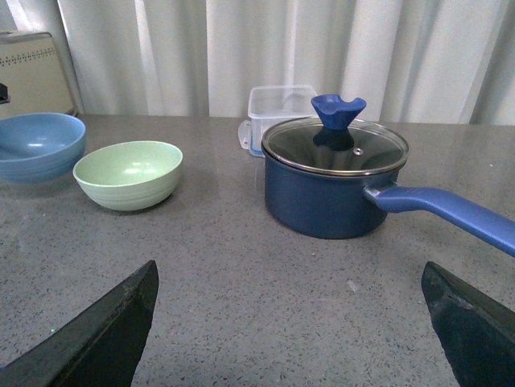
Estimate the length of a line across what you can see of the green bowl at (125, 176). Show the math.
Physical size ≈ 12.6 cm
Edge pixels: (74, 176), (180, 176)
Size in pixels = 180 - 74 = 106 px
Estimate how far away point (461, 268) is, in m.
0.33
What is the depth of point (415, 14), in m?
0.62
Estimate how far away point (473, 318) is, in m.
0.08
